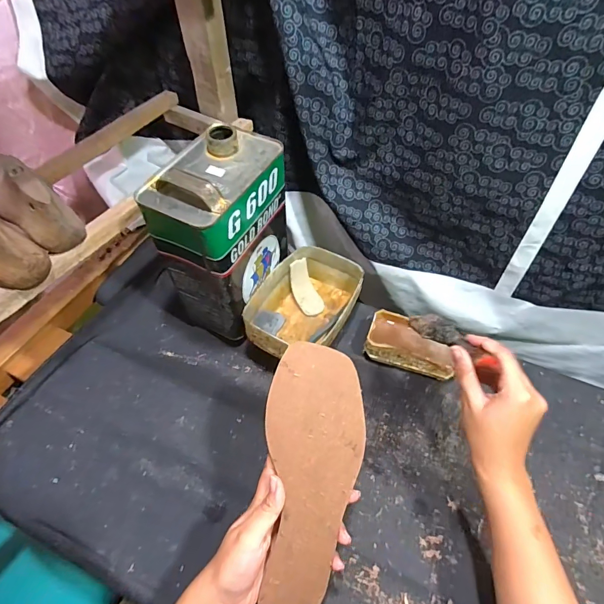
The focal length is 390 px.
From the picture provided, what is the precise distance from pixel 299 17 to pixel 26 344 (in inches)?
24.08

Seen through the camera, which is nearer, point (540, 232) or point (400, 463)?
point (400, 463)

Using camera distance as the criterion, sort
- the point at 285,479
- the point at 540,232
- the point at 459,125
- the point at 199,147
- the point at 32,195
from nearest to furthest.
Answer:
the point at 285,479 → the point at 32,195 → the point at 199,147 → the point at 459,125 → the point at 540,232

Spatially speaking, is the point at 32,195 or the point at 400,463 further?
the point at 400,463

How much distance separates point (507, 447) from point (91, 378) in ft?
1.69

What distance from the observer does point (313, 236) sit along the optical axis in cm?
87.7

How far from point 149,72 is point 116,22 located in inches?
3.48

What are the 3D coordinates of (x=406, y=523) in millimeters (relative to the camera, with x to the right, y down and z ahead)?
(117, 248, 435)

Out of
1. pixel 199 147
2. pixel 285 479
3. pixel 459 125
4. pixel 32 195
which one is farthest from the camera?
pixel 459 125

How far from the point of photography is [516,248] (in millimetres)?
627

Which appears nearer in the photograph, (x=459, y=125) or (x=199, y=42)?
(x=459, y=125)

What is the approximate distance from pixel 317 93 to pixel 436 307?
0.46 metres

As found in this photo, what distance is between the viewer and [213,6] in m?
0.58

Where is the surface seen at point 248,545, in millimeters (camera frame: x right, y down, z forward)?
(-43, 194, 311)

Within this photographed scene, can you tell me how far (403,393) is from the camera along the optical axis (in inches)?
21.40

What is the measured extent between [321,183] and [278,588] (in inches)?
22.77

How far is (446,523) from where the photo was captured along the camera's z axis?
0.43m

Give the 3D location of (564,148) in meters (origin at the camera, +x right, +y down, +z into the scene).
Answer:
(0.340, -0.199, 0.505)

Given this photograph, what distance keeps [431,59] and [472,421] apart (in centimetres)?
44.7

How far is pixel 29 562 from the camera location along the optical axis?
64.4 cm

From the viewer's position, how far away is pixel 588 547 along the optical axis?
0.44 metres

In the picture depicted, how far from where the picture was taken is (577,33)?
1.366ft

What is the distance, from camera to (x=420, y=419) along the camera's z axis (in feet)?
1.74
